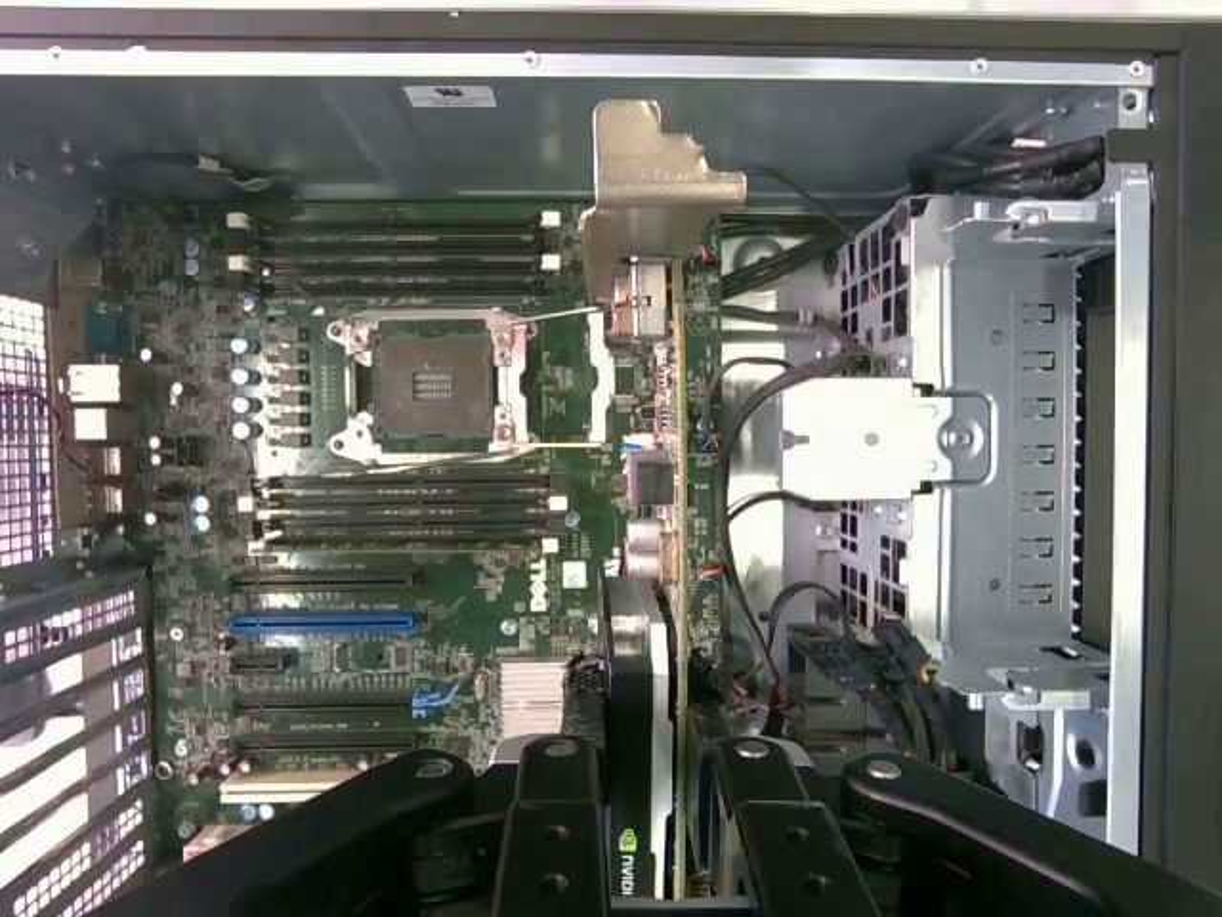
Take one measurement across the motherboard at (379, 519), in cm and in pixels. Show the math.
True size ≈ 28.9 cm
Edges: (127, 530), (711, 505)
Size in the image = sqrt((711 - 127)^2 + (530 - 505)^2) = 585 px
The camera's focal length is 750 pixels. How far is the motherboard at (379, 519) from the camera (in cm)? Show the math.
Distance from the camera = focal length * true size / size in the image = 750 * 28.9 / 585 = 37.1 cm
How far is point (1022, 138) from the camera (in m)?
0.292
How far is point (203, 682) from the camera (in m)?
0.374
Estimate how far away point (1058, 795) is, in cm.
28.5
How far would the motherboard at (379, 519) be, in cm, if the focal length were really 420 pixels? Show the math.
Distance from the camera = focal length * true size / size in the image = 420 * 28.9 / 585 = 20.7 cm
